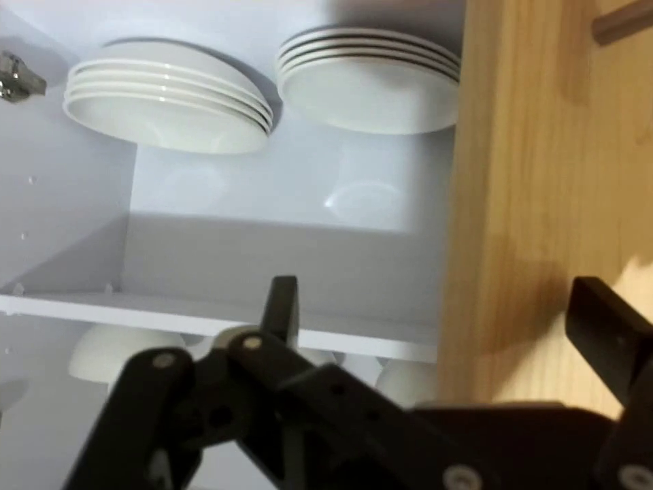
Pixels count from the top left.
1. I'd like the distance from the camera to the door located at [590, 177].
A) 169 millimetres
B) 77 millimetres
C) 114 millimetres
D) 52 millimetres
A) 169 millimetres
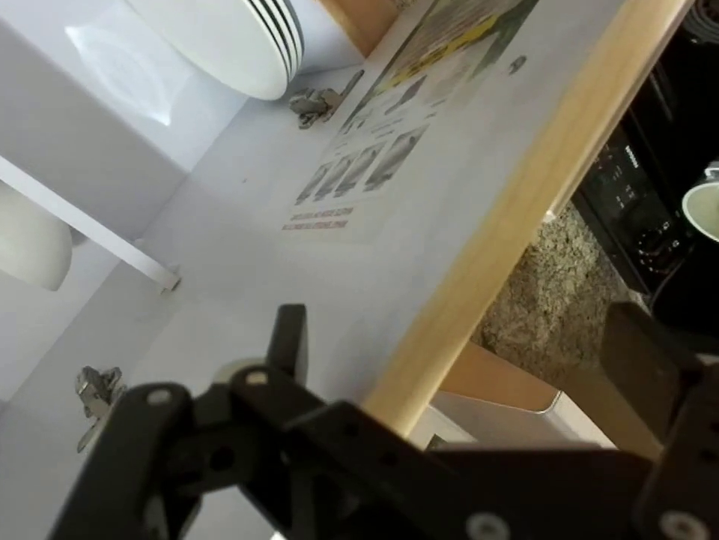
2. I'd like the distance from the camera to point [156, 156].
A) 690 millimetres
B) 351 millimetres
A) 690 millimetres
